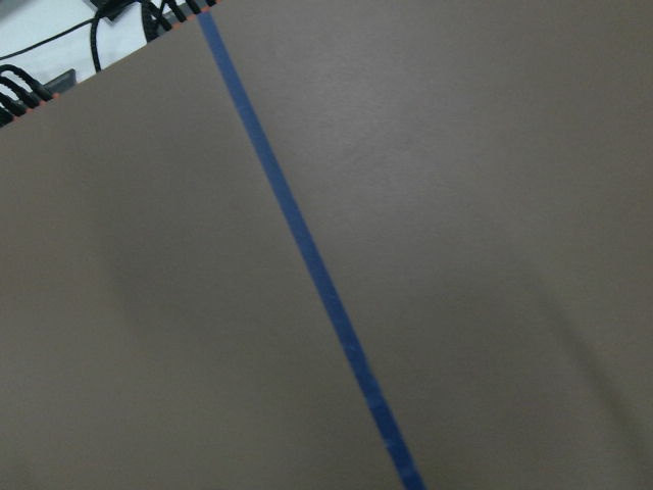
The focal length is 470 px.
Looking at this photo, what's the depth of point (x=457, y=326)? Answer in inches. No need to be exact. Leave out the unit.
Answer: 10
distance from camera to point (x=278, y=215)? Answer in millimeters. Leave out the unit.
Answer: 288
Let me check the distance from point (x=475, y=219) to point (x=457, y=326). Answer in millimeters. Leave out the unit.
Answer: 60
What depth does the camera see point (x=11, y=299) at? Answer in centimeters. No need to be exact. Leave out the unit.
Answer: 31
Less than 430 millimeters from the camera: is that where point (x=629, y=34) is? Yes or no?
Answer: Yes
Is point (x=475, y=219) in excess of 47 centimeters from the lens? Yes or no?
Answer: No
